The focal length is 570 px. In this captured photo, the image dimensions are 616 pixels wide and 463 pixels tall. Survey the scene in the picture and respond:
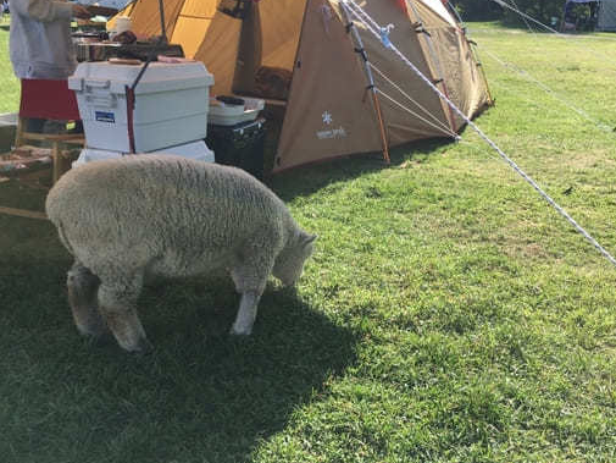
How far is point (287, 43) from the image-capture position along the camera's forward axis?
8.54 meters

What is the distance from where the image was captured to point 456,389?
115 inches

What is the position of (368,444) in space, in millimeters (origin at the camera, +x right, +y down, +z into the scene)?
(278, 964, 2607)

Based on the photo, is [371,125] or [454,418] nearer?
[454,418]

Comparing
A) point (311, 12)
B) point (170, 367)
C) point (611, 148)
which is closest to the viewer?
point (170, 367)

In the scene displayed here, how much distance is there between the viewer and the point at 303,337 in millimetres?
3344

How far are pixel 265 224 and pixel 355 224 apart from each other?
74.2 inches

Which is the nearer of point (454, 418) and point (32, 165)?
point (454, 418)

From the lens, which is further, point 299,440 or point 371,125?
point 371,125

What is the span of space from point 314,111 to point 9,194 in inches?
122

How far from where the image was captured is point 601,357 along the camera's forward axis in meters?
3.20

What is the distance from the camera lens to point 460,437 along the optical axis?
263cm

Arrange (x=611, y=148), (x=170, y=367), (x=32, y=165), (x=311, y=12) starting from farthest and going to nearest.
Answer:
(x=611, y=148) > (x=311, y=12) > (x=32, y=165) > (x=170, y=367)

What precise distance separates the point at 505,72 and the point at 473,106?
5952 mm

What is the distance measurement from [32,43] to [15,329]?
109 inches

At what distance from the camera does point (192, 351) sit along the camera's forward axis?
10.4 ft

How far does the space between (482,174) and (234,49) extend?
428 cm

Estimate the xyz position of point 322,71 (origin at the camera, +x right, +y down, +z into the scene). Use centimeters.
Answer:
(16, -173, 622)

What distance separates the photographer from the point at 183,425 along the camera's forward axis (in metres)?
2.66

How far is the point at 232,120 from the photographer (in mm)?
5008

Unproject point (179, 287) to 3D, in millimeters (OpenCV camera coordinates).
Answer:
(-855, 375, 3872)

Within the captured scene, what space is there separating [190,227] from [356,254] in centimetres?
179

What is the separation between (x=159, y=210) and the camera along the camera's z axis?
110 inches
